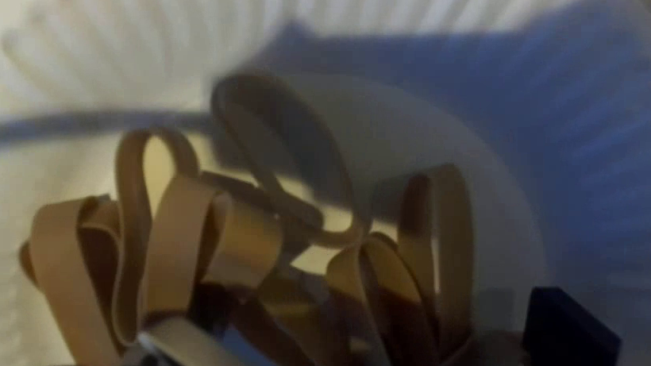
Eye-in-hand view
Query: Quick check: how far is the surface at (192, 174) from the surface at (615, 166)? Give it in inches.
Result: 4.4
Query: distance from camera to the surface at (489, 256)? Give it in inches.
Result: 6.8
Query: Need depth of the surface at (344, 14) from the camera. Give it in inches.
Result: 5.9
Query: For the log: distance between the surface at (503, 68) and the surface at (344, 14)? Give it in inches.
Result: 1.7
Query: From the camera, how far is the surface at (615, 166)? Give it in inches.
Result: 6.4
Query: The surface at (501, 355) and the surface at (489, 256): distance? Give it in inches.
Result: 1.1
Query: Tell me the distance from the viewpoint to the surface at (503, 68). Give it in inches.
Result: 6.2
